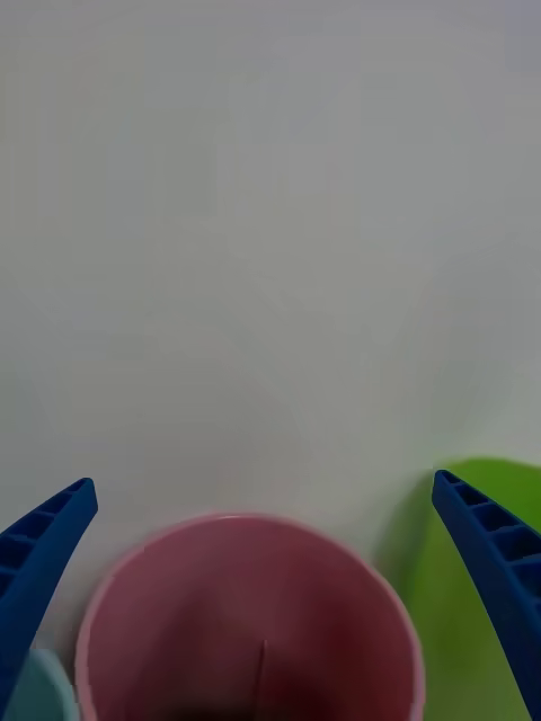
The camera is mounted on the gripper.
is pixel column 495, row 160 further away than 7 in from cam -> yes
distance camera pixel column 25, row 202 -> 18.6 cm
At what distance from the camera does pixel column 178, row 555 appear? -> 26.9 cm
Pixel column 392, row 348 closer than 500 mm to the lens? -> yes
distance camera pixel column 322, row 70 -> 22.7 cm
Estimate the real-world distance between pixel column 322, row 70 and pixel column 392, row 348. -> 17.6 cm
